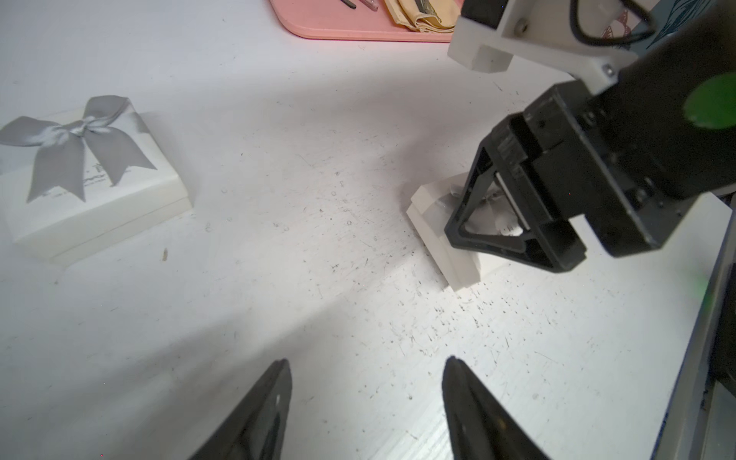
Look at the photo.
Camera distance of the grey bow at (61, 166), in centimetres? 13.7 cm
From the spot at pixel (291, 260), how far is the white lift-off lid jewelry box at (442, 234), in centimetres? 11.1 cm
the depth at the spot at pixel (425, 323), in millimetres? 188 mm
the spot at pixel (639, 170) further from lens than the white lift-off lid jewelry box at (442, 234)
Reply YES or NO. NO
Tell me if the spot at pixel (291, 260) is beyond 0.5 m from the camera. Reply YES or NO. NO
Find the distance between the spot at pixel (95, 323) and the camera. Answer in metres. 0.141 m
